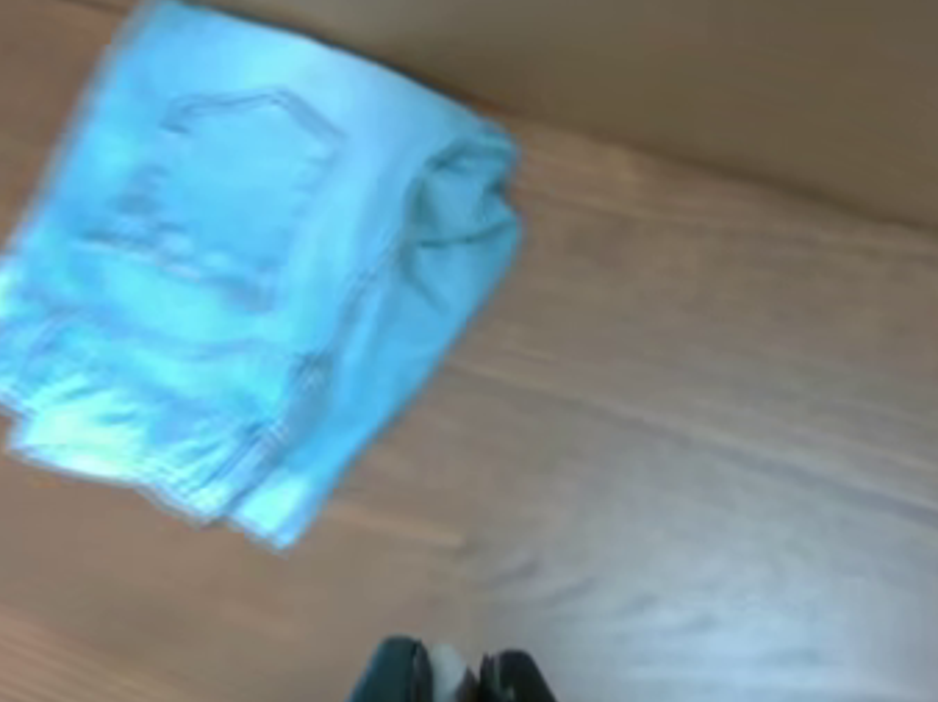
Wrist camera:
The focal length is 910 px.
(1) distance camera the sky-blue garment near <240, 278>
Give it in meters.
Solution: Estimated at 0.484 m.
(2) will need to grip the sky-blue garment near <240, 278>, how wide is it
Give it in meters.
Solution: Looks like 0.242 m.
